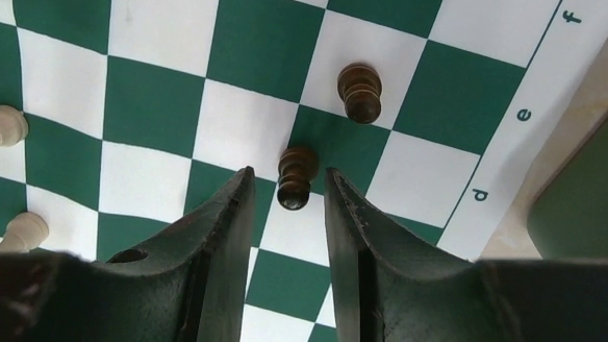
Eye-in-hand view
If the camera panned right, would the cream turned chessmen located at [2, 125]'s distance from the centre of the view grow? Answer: yes
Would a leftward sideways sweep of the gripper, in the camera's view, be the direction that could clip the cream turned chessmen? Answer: yes
